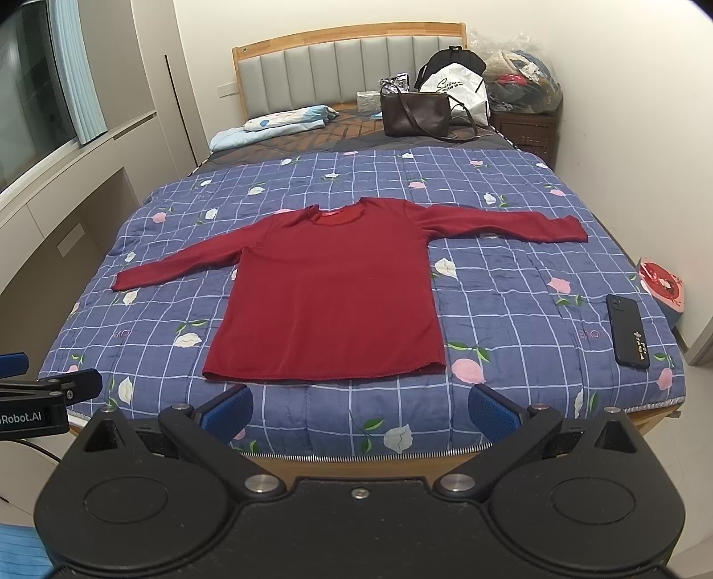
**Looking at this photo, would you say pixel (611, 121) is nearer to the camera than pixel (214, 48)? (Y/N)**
Y.

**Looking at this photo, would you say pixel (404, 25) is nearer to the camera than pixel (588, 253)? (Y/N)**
N.

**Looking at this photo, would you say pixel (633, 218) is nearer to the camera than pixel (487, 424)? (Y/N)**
N.

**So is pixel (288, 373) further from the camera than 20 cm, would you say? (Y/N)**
Y.

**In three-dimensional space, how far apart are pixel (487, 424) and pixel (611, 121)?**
About 202 cm.

